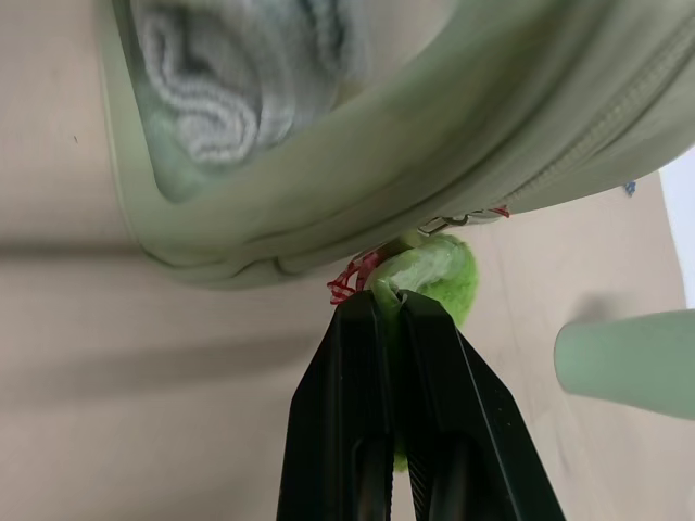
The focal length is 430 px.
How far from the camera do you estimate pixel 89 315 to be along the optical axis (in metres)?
0.12

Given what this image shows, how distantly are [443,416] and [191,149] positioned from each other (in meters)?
0.11

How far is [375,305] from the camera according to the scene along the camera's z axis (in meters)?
0.08

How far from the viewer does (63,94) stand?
12.7 centimetres

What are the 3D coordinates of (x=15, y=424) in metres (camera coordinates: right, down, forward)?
(-0.084, 0.042, 0.109)

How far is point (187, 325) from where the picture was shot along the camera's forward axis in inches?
5.46

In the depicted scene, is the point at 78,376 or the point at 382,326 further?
the point at 78,376

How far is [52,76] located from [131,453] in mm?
114

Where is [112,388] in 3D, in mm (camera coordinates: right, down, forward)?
(-67, 37, 124)

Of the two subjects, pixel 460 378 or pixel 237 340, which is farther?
pixel 237 340

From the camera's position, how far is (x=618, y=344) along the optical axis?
0.27 metres

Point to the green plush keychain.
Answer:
(440, 277)

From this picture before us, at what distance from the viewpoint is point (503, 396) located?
0.215 feet

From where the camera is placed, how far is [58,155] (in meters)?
0.12

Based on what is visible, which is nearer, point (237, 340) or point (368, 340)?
point (368, 340)

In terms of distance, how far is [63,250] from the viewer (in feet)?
0.40
